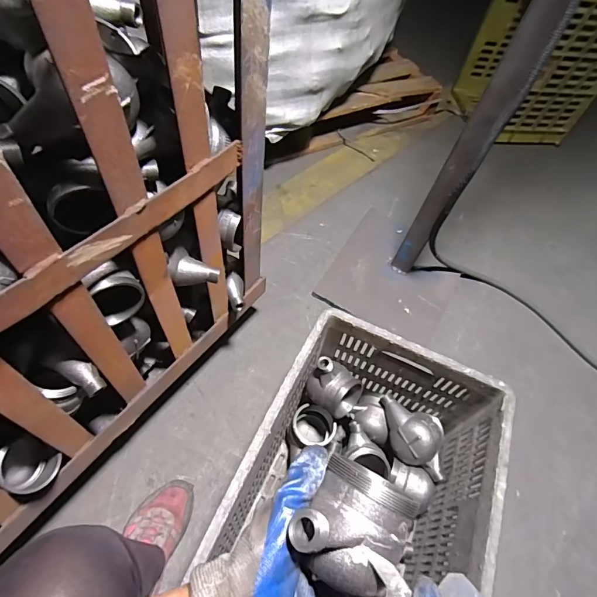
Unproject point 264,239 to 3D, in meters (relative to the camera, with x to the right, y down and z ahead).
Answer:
(-0.089, -0.157, 1.053)

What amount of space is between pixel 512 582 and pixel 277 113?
109.8 centimetres

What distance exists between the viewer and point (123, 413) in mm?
650

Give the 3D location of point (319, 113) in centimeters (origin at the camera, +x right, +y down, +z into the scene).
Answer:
(5.7, -50.3, 108.7)

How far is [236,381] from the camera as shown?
0.840m

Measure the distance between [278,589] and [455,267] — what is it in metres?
0.934

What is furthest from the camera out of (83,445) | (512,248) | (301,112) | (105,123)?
(512,248)

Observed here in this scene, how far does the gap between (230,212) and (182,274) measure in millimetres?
125

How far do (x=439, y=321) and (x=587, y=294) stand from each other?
44.1cm

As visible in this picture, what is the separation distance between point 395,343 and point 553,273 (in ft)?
2.482

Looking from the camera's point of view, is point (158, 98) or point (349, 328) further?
point (349, 328)

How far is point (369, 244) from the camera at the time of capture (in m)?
1.071

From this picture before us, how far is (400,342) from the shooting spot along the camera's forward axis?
0.631 m

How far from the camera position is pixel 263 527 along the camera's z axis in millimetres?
284

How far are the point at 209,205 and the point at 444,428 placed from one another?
0.576m

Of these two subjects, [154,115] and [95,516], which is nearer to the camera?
[154,115]

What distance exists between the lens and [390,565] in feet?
0.914

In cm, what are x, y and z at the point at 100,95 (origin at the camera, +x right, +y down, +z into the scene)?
(-16.2, -16.6, 32.7)

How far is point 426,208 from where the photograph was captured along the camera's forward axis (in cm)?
84.6

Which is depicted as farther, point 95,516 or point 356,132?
point 356,132

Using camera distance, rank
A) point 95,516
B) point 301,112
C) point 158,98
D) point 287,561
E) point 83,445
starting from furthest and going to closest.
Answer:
point 301,112, point 95,516, point 83,445, point 158,98, point 287,561

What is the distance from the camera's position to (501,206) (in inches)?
48.05

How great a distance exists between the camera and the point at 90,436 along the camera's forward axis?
61.0 centimetres
